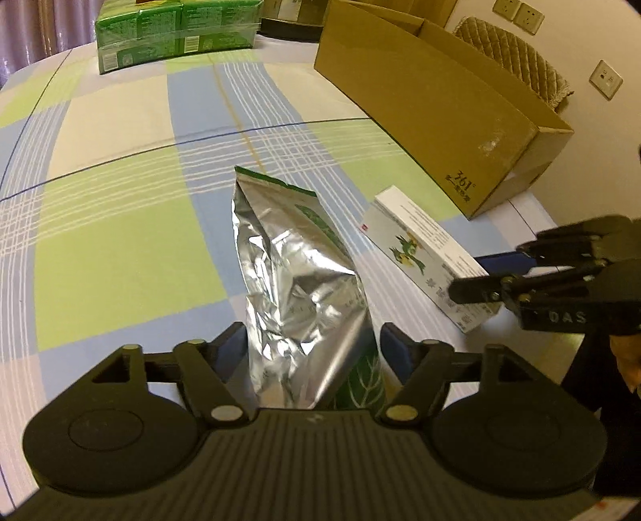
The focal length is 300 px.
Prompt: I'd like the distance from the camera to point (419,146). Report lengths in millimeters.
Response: 315

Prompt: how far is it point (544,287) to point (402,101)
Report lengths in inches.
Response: 11

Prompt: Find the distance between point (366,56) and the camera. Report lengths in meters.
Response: 0.32

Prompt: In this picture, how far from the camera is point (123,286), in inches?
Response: 7

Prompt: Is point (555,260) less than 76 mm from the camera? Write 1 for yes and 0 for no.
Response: 0

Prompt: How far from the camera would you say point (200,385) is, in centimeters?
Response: 7

